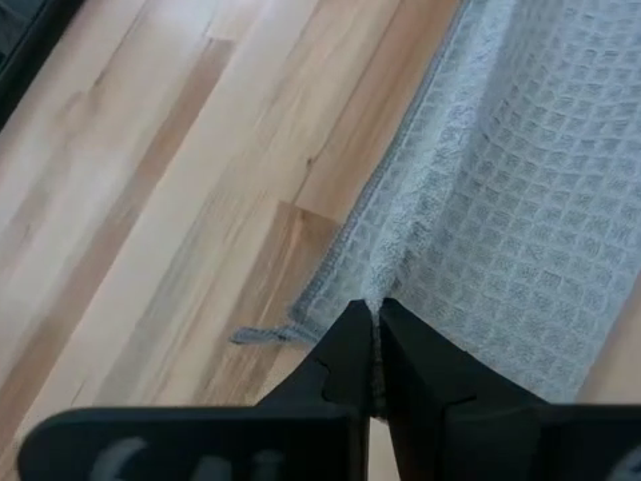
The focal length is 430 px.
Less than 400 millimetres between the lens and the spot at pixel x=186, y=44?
yes
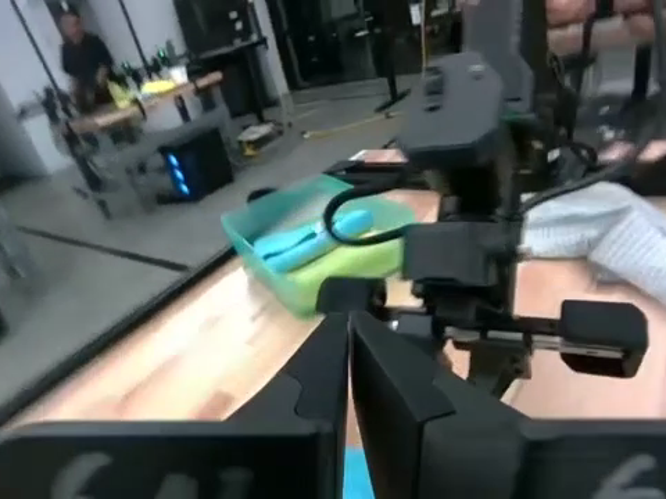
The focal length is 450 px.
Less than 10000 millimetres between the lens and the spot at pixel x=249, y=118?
yes
